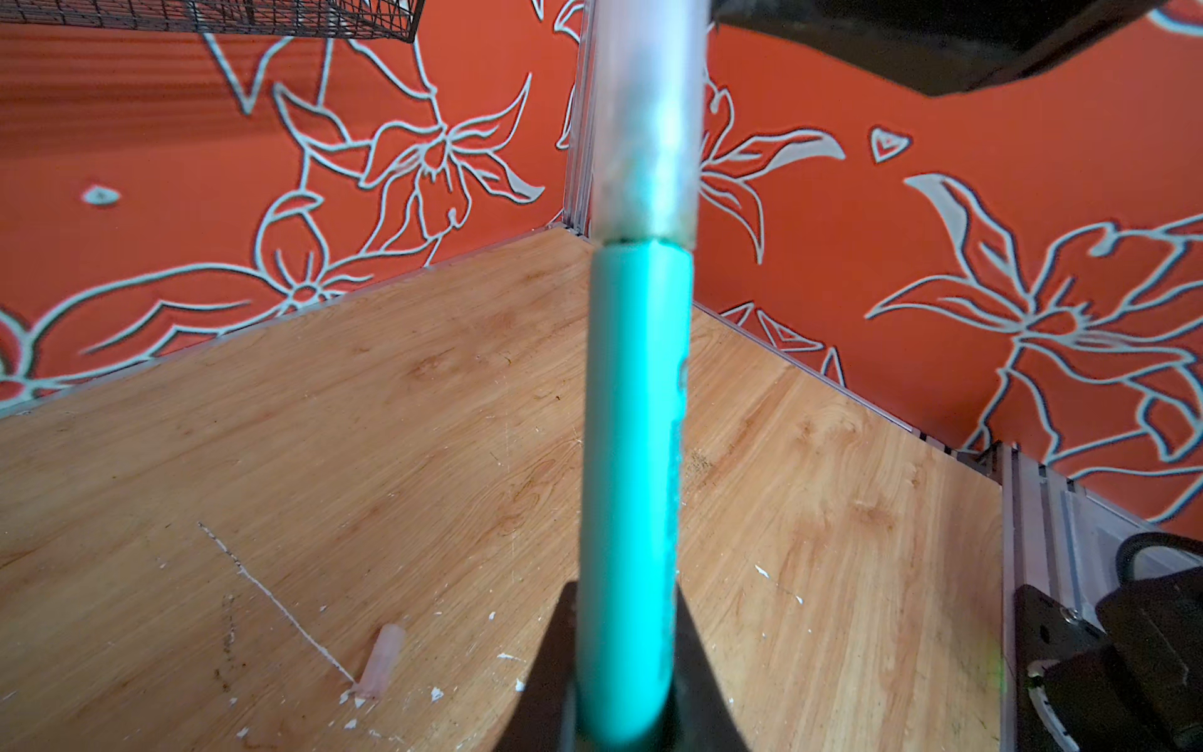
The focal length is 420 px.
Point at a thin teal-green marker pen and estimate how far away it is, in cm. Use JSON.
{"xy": [649, 74], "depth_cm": 5.3}
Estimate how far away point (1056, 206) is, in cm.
43.0
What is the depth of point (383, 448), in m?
0.377
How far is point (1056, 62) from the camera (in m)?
0.099
